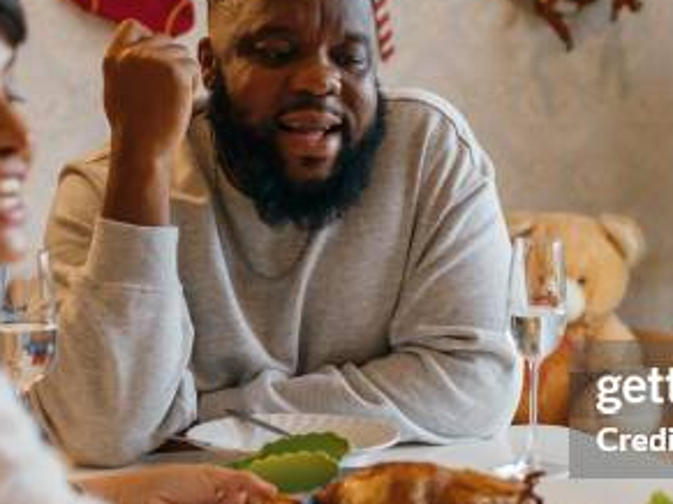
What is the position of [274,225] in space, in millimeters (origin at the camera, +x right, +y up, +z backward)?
(-83, 36, -2223)

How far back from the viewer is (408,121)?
2.30 m

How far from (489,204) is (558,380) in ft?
4.27

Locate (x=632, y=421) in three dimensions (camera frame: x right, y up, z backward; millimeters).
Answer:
(626, -360, -3459)

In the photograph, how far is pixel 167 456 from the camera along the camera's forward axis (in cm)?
193

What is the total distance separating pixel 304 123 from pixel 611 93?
2221 millimetres

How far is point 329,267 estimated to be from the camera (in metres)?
2.20

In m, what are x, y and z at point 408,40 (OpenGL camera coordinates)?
(0.17, 0.51, -3.99)

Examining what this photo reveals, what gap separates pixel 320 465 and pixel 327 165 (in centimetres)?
67

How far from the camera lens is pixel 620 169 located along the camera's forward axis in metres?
4.32

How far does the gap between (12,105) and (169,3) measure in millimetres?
2552

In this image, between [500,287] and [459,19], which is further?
[459,19]

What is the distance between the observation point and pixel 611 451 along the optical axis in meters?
1.87

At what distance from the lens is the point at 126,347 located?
1.92 m

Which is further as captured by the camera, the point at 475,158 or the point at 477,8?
the point at 477,8

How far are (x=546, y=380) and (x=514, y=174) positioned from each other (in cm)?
84

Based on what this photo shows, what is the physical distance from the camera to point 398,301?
221cm

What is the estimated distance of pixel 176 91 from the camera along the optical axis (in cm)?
201

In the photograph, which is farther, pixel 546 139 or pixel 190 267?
pixel 546 139

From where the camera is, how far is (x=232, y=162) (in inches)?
88.9

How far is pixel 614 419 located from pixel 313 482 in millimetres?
1761
